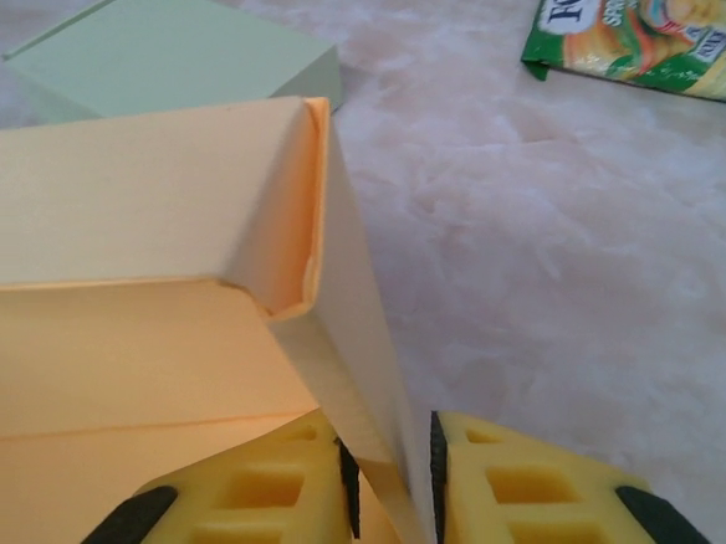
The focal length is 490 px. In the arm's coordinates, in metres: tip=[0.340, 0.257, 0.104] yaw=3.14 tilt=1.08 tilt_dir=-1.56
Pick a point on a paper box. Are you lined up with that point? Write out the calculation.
Paper box: pixel (142, 245)
Spot straight below the gripper: (405, 513)
Gap right in the picture: about -0.028 m
Gap up in the picture: about 0.005 m
Picture right, in the arm's axes = (cos(yaw), sin(yaw)) = (cos(3.14), sin(3.14)) = (-1.000, 0.002)
Picture up, in the arm's axes = (-sin(yaw), cos(yaw)) = (-0.002, -1.000)
Move = gap right * picture right + gap up * picture up = -0.028 * (-1.000, 0.002) + 0.005 * (-0.002, -1.000) = (0.028, -0.005) m
Target = tip + move = (0.340, 0.257) + (0.028, -0.005) = (0.368, 0.252) m
Length of the move = sqrt(0.028^2 + (-0.005)^2) = 0.028 m
Lined up (within 0.02 m)? 0.028 >= 0.02, so no
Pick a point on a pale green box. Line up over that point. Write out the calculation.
Pale green box: pixel (156, 47)
Spot straight below the gripper: (405, 513)
Gap right in the picture: about -0.132 m
Gap up in the picture: about 0.219 m
Picture right, in the arm's axes = (cos(yaw), sin(yaw)) = (cos(3.14), sin(3.14)) = (-1.000, 0.002)
Picture up, in the arm's axes = (-sin(yaw), cos(yaw)) = (-0.002, -1.000)
Move = gap right * picture right + gap up * picture up = -0.132 * (-1.000, 0.002) + 0.219 * (-0.002, -1.000) = (0.132, -0.219) m
Target = tip + move = (0.340, 0.257) + (0.132, -0.219) = (0.472, 0.038) m
Length of the move = sqrt(0.132^2 + (-0.219)^2) = 0.256 m
Lined up before moving (within 0.02 m)? 0.256 >= 0.02, so no
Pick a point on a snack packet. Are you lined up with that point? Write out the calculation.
Snack packet: pixel (689, 31)
Spot straight below the gripper: (405, 513)
Gap right in the picture: about 0.174 m
Gap up in the picture: about 0.248 m
Picture right, in the arm's axes = (cos(yaw), sin(yaw)) = (cos(3.14), sin(3.14)) = (-1.000, 0.002)
Picture up, in the arm's axes = (-sin(yaw), cos(yaw)) = (-0.002, -1.000)
Move = gap right * picture right + gap up * picture up = 0.174 * (-1.000, 0.002) + 0.248 * (-0.002, -1.000) = (-0.174, -0.248) m
Target = tip + move = (0.340, 0.257) + (-0.174, -0.248) = (0.166, 0.009) m
Length of the move = sqrt((-0.174)^2 + (-0.248)^2) = 0.303 m
Lined up (within 0.02 m)? 0.303 >= 0.02, so no
